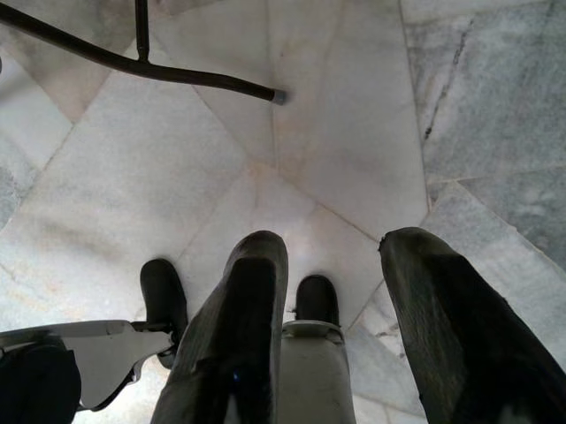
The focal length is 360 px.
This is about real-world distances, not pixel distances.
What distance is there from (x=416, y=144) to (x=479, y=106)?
0.13 meters

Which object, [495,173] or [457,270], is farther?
[495,173]

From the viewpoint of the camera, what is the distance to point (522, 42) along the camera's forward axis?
62.5 cm

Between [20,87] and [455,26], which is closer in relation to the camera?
[455,26]

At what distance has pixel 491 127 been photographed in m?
0.62

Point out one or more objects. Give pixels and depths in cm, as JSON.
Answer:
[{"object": "pale tiled floor", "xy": [353, 132], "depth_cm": 63.9}, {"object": "black bar", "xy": [133, 65], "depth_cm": 51.4}]

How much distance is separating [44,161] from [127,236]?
0.743 feet

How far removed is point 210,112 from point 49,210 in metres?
0.37

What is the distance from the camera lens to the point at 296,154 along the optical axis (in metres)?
0.65

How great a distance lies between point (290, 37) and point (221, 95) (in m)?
0.17

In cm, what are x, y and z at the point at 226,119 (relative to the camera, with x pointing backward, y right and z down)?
(-66.1, -10.3, -16.4)

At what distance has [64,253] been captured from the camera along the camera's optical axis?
68.3 centimetres

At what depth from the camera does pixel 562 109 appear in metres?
0.61

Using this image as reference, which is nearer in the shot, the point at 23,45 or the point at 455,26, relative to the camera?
the point at 455,26

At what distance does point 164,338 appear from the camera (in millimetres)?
540

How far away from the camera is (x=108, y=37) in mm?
687

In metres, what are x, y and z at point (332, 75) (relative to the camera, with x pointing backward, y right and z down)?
(-0.646, 0.089, -0.241)

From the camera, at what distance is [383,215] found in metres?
0.63
